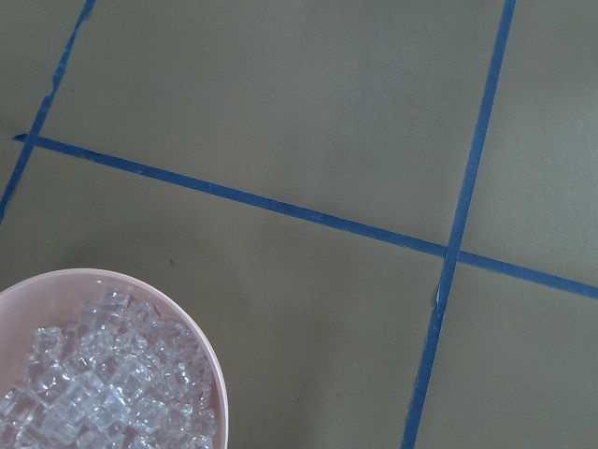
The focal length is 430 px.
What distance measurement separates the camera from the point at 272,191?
0.391 m

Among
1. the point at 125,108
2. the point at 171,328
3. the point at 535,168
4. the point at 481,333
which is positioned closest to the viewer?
the point at 171,328

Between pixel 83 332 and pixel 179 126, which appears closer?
pixel 83 332

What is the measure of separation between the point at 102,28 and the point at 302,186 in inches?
10.22

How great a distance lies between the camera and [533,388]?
0.350m

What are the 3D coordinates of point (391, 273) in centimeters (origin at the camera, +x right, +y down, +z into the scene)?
(7.8, 4.4, 37.2)

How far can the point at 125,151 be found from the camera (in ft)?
1.326

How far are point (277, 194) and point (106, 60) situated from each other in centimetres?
21.7

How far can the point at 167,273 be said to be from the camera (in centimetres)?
38.1

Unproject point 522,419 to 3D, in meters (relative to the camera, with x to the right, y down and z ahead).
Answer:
(0.179, 0.158, 0.346)

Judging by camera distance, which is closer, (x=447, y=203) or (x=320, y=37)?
(x=447, y=203)

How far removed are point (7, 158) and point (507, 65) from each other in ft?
1.571

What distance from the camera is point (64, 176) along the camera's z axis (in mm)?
403

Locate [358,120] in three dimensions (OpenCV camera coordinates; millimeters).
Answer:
(54, -95, 399)

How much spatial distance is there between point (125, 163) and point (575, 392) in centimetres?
43.4

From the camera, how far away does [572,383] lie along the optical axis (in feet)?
1.147

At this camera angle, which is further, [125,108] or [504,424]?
[125,108]

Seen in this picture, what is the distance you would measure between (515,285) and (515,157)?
11.4cm

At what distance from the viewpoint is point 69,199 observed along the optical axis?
398 millimetres

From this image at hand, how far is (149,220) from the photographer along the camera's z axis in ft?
1.282

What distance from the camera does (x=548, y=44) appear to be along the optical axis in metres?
0.405

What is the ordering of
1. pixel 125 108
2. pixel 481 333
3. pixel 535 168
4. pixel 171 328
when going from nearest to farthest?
pixel 171 328 → pixel 481 333 → pixel 535 168 → pixel 125 108

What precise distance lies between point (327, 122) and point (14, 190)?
29.9 cm
